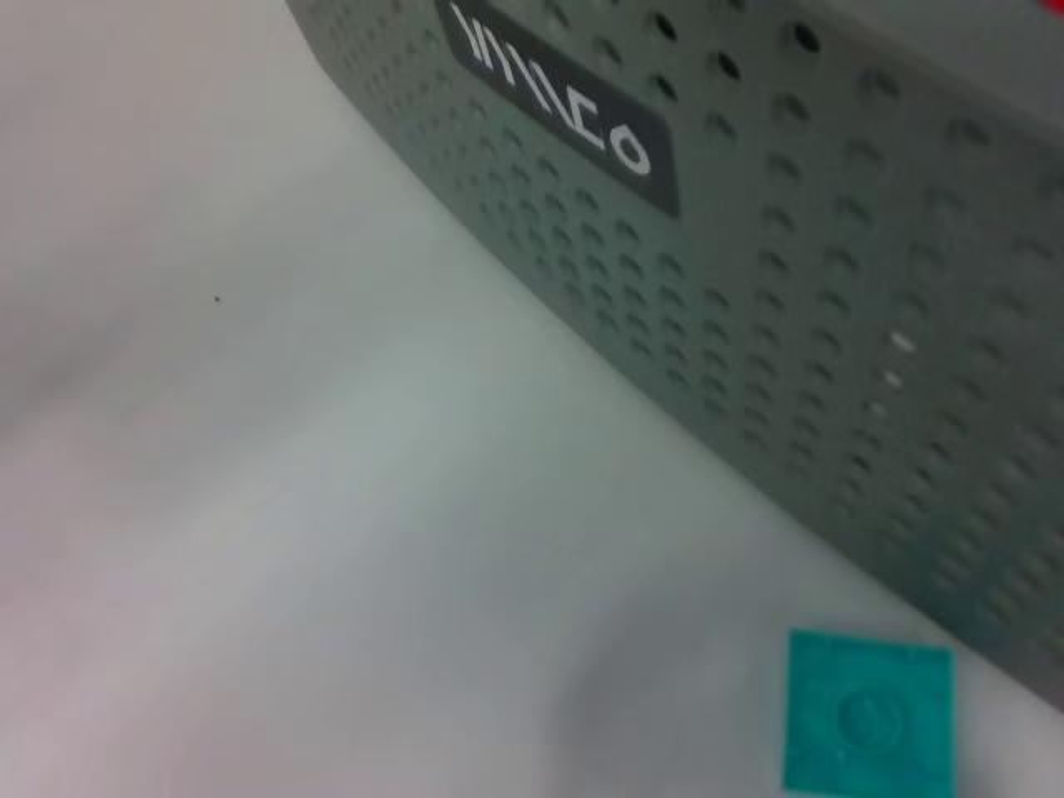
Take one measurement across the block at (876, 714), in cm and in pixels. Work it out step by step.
True size ≈ 3.1 cm
Edge pixels: (786, 711), (955, 718)
Size in pixels = √((955 − 786)² + (718 − 711)²) = 169 px
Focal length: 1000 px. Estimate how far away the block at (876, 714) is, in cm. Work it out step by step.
Depth = focal length × true size / size in pixels = 1000 × 3.1 / 169 = 18.3 cm
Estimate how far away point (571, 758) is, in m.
0.21
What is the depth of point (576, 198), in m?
0.18
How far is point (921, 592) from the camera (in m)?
0.19
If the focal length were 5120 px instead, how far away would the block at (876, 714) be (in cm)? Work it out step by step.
Depth = focal length × true size / size in pixels = 5120 × 3.1 / 169 = 93.9 cm
